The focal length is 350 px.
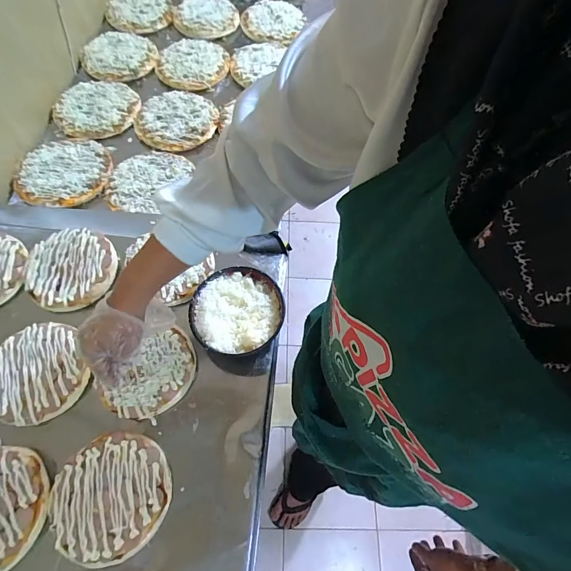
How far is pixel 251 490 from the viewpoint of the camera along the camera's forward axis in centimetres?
47.9

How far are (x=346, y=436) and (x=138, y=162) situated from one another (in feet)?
2.436

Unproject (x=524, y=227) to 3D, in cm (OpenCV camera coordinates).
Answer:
(9.4, -2.3, 13.6)

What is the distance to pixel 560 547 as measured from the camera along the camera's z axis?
0.181 metres

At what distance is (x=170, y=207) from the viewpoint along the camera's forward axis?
0.367 metres

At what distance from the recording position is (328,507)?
116.5 centimetres

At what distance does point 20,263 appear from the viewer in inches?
23.92

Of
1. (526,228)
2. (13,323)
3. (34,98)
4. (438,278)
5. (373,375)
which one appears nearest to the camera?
(526,228)

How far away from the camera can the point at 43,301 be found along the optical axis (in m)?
0.573

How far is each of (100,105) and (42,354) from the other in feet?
2.244

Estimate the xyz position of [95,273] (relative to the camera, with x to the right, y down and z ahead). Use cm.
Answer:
(-32.4, -2.0, 59.1)

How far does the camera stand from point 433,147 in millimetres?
193

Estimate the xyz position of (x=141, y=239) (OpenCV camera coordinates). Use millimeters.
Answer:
(-257, -82, 619)

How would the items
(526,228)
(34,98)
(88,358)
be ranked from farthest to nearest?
(34,98)
(88,358)
(526,228)

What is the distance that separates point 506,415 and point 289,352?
1261mm

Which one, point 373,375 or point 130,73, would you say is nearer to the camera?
point 373,375

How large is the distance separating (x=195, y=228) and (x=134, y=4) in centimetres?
119.0

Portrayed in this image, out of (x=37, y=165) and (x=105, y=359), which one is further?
(x=37, y=165)

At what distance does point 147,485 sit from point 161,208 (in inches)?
14.67

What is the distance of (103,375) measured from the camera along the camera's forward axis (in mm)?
453

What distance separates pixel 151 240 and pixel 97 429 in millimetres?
361

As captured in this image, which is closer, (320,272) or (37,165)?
(37,165)

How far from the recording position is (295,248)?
62.54 inches
